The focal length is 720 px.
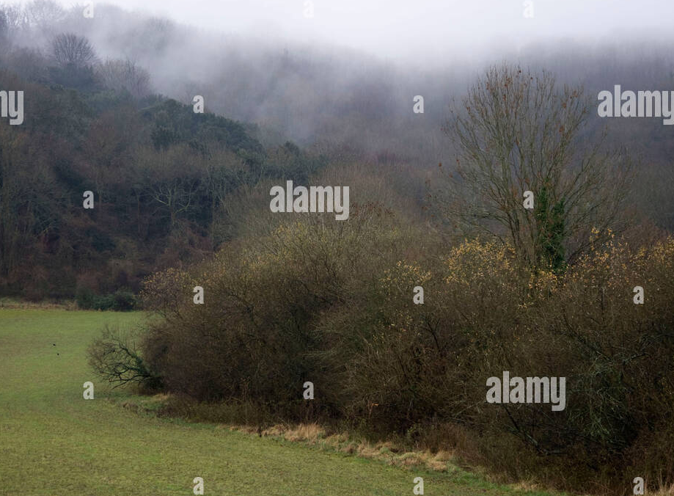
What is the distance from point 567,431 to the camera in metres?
17.1

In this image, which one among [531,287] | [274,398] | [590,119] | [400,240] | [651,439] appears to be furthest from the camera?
[590,119]

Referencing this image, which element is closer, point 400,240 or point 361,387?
point 361,387

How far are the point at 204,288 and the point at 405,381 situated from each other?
10082 millimetres

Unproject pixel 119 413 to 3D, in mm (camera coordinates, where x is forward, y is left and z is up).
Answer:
(26966, 8179, -6229)

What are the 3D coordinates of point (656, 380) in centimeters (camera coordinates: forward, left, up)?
(1605, -696, -288)

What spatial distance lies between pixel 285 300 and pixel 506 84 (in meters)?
12.7

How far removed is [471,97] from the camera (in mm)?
31556

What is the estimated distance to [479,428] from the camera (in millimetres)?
19391

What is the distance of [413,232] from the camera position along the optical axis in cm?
3573

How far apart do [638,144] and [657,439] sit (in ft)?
174

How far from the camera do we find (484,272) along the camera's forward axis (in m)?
21.4

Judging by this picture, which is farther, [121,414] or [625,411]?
[121,414]

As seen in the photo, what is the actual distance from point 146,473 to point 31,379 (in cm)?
2069

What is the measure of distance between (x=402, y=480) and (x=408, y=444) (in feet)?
12.5

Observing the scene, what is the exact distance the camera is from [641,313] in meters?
16.3

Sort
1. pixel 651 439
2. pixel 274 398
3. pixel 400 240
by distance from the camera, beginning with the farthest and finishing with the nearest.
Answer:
pixel 400 240 → pixel 274 398 → pixel 651 439

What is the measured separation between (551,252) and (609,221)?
5.59 metres

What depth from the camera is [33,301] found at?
2902 inches

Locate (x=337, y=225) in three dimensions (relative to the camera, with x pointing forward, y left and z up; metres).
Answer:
(32.85, 0.01, 1.02)

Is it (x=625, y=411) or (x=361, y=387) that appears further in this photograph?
(x=361, y=387)

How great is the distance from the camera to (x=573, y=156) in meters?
30.6

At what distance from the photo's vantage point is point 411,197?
7558cm
